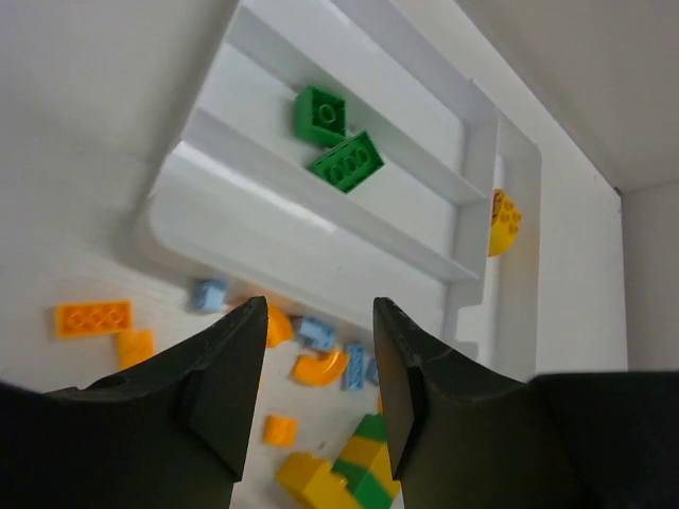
Query: To grab the orange plate at (93, 317), do I steer left or right? Reply in plain English.
Result: For alignment with the orange plate at (93, 317), the direction of travel is left.
Query: How far off is the orange plate at (93, 317) from whoever took this picture? Reply in plain English.
Result: The depth at the orange plate at (93, 317) is 19.6 cm.
